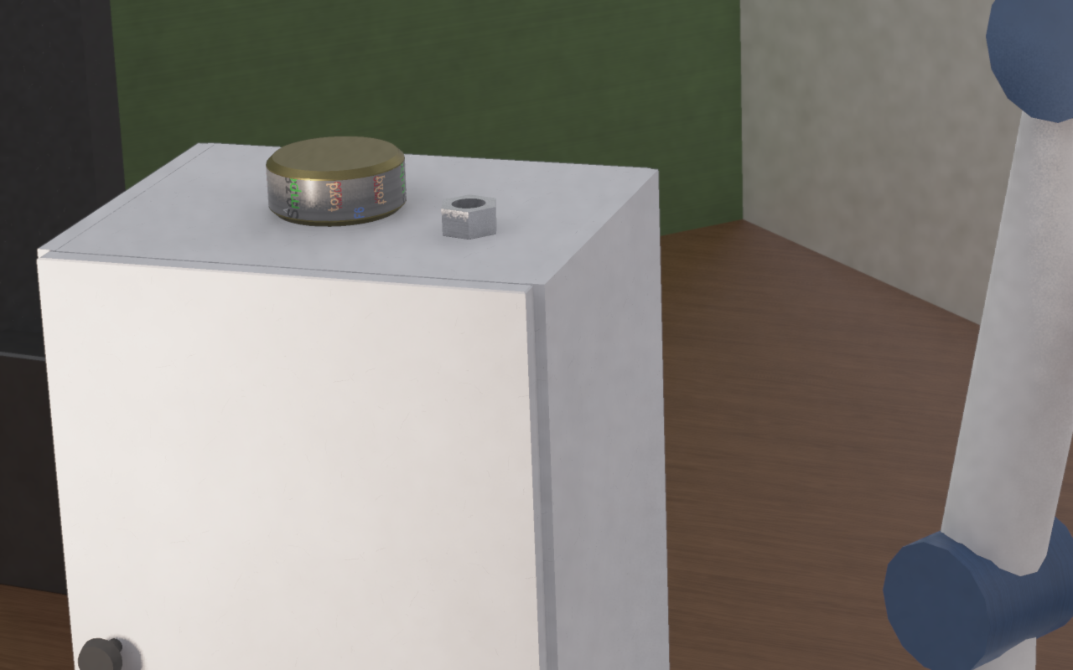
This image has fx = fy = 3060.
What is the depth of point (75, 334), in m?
1.819
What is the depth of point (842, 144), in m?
5.915
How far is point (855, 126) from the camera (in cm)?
586.5
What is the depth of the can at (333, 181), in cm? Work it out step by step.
Real span ≈ 8.3 cm
Edge pixels: (267, 186), (405, 176)
Span in pixels = sqrt((405 - 267)^2 + (186 - 176)^2) = 138 px
Depth = focal length * real span / span in pixels = 3060 * 8.3 / 138 = 184.0 cm
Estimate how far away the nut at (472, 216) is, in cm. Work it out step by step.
Real span ≈ 3.2 cm
Edge pixels: (442, 218), (496, 215)
Span in pixels = sqrt((496 - 442)^2 + (218 - 215)^2) = 54 px
Depth = focal length * real span / span in pixels = 3060 * 3.2 / 54 = 181.3 cm
